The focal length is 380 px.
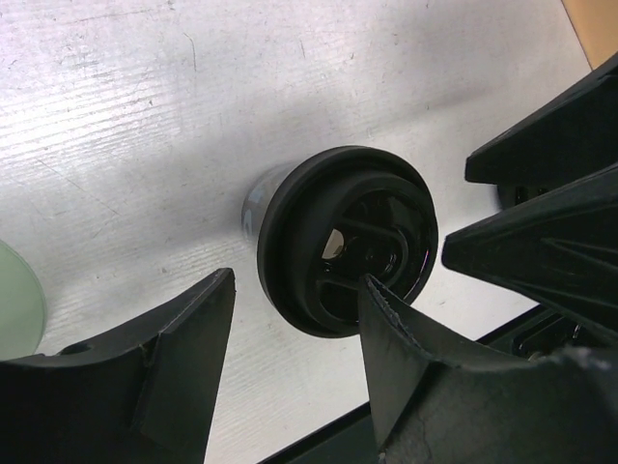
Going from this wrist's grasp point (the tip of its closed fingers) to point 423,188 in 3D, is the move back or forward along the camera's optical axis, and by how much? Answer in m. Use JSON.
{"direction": "forward", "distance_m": 0.026}

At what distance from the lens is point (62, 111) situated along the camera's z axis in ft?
0.652

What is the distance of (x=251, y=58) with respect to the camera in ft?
0.754

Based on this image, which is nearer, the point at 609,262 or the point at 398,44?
the point at 609,262

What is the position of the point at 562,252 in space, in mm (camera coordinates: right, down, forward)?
(83, 5, 123)

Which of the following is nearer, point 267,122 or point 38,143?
point 38,143

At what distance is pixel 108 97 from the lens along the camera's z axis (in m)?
0.205

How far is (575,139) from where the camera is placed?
16.4 cm

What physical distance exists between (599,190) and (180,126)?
202 millimetres

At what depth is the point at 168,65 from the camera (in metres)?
0.213

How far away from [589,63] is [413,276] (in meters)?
0.326

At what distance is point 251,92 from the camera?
0.768 ft

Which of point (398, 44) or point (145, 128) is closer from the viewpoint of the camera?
point (145, 128)

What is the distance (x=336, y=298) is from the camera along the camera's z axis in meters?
0.160

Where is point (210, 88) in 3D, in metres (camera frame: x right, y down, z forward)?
(-0.058, -0.088, 0.224)

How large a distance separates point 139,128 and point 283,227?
0.120 m

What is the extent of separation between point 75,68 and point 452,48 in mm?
252

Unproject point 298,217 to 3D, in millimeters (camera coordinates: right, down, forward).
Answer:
(-3, -7, 150)

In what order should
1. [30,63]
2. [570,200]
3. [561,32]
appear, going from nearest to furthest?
[570,200] < [30,63] < [561,32]

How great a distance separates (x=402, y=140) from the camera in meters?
0.283

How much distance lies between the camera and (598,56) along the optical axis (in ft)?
1.091

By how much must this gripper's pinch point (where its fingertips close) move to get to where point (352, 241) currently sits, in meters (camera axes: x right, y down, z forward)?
(0.023, -0.015, 0.004)

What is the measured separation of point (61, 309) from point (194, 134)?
0.128 meters

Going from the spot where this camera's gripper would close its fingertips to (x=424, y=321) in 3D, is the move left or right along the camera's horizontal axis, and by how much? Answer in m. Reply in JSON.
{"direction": "right", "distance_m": 0.034}

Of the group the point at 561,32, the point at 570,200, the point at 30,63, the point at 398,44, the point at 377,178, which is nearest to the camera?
the point at 570,200

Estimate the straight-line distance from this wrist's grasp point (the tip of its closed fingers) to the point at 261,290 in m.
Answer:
0.120

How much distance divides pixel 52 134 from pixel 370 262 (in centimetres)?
17.8
